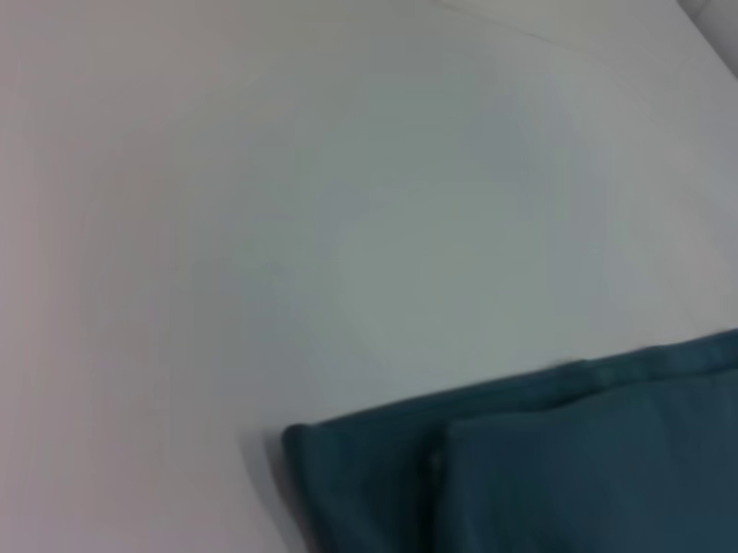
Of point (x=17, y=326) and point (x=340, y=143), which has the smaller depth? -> point (x=17, y=326)
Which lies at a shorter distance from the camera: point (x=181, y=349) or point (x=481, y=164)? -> point (x=181, y=349)
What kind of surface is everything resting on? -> A plain, smooth, pale surface
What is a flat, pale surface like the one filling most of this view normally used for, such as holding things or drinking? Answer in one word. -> Holding
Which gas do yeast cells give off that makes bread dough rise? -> Carbon dioxide
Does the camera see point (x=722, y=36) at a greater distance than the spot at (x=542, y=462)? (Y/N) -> Y.
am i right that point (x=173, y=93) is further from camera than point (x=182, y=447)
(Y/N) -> Y.
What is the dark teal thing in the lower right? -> It looks like a piece of folded fabric.
